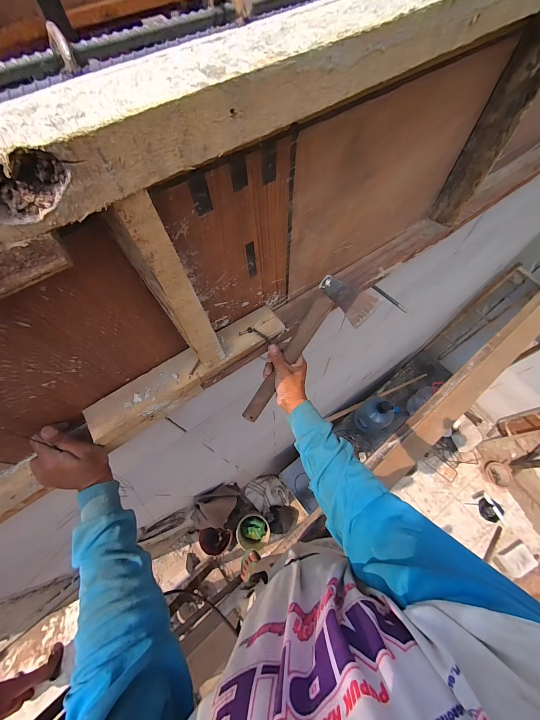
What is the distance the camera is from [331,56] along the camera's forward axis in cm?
20.2

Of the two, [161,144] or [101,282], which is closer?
[161,144]

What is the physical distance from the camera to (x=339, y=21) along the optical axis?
0.21 meters

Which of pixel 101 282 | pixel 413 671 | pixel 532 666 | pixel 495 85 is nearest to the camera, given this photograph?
pixel 532 666

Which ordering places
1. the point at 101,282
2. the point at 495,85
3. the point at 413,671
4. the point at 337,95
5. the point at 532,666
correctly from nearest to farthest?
1. the point at 532,666
2. the point at 413,671
3. the point at 337,95
4. the point at 101,282
5. the point at 495,85

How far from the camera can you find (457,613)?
217 mm

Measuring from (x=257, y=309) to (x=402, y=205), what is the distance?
1.152ft

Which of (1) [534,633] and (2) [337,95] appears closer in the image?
(1) [534,633]

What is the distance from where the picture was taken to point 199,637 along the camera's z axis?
3.583ft

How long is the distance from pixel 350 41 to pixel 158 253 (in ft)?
0.70

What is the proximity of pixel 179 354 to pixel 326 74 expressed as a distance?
1.257ft

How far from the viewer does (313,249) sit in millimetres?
474

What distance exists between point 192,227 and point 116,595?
0.46 metres

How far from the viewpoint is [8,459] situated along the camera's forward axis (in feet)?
1.35

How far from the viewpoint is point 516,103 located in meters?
0.43

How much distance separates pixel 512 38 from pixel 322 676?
0.79 m

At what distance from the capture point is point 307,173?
34.5 centimetres

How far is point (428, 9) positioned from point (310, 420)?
470mm

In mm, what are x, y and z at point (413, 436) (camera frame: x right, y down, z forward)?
(744, 395, 1440)

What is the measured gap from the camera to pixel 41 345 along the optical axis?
0.31 metres

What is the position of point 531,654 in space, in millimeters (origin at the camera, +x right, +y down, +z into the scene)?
(166, 187, 176)

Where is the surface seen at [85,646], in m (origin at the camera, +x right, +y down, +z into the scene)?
(-0.212, 0.331, 0.319)

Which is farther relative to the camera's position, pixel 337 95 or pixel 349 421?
pixel 349 421
